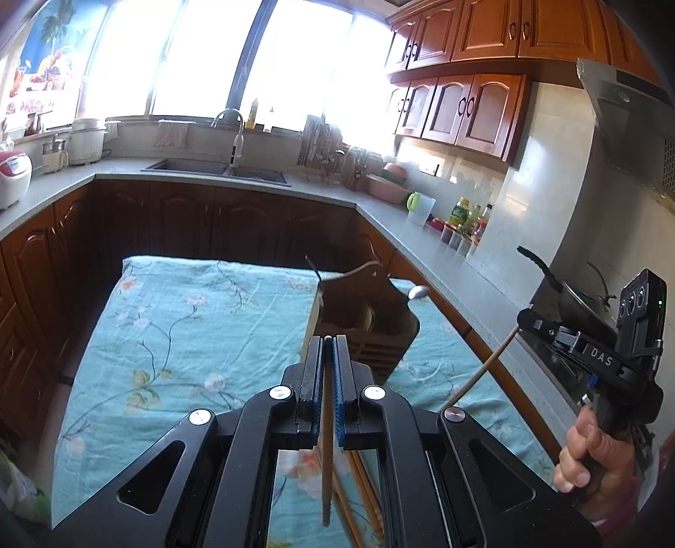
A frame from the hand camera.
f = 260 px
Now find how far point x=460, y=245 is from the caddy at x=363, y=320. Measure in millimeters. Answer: 936 mm
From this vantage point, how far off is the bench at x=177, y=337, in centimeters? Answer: 36.5 cm
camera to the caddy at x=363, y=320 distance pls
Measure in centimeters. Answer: 34.7 cm
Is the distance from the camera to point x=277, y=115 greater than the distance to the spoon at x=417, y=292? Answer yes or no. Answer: yes
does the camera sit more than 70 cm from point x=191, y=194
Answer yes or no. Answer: yes
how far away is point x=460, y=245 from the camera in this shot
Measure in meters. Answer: 1.066 m
